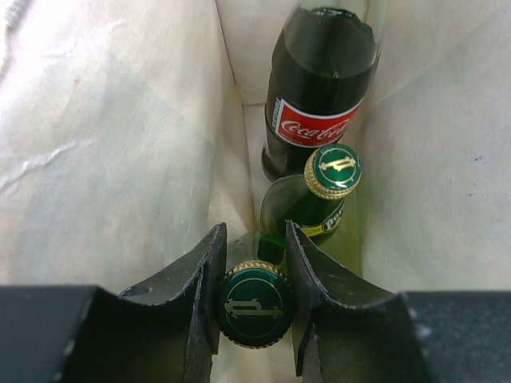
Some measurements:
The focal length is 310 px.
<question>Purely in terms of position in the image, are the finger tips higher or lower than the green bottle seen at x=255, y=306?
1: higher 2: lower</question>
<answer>1</answer>
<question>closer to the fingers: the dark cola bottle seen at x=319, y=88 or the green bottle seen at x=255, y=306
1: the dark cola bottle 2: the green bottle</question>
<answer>2</answer>
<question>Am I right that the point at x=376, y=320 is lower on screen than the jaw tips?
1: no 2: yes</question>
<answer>2</answer>
